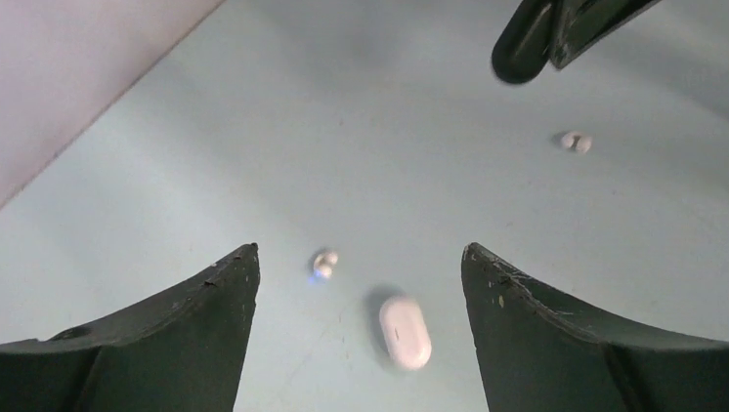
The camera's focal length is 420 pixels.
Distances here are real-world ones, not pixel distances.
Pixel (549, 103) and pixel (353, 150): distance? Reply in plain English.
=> Around 0.219 m, point to point.
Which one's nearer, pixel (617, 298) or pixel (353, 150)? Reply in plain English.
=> I'd say pixel (617, 298).
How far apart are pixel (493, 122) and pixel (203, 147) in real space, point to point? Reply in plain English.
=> I'd say 0.333 m.
